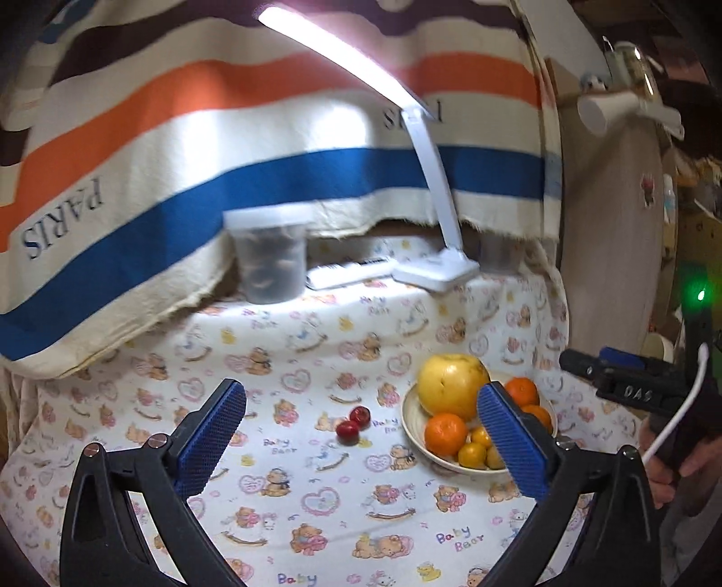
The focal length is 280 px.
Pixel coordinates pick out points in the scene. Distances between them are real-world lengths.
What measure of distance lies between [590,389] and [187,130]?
2.096ft

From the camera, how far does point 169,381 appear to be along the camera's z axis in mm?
267

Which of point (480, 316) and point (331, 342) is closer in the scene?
point (331, 342)

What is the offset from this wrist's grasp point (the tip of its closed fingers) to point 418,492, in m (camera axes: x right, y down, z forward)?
(0.057, 0.146, 0.082)

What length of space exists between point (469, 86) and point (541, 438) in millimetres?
380

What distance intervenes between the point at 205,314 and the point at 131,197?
0.494 feet

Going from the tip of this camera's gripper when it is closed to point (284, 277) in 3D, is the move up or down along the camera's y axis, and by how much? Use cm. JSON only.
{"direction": "up", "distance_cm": 6.1}

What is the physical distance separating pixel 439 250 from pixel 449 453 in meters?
0.328

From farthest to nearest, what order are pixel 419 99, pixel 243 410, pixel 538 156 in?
pixel 538 156 > pixel 419 99 > pixel 243 410

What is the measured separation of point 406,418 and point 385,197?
309 millimetres

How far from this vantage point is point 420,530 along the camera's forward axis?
17.2cm

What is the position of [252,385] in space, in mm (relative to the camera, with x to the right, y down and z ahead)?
(-125, 99, 299)

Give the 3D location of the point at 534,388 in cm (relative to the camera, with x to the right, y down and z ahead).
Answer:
(22.3, 11.1, 28.8)

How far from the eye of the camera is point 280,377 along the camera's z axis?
1.009 ft

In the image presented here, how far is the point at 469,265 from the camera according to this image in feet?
1.247

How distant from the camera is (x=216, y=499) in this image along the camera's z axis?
0.627 ft

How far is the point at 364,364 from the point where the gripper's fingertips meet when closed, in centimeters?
20.8

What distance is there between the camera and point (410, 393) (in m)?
0.332

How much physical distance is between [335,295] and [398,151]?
9.58 inches

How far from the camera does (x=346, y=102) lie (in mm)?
269

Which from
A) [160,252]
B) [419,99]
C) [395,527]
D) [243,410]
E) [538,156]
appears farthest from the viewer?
[538,156]

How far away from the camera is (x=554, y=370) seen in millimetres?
406

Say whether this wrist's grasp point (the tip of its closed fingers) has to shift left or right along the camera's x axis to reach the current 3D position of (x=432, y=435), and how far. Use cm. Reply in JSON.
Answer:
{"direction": "right", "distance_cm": 7.4}

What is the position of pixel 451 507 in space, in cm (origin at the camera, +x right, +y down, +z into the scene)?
(8.4, 18.7, 19.1)

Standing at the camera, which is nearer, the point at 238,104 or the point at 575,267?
the point at 238,104

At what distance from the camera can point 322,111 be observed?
271mm
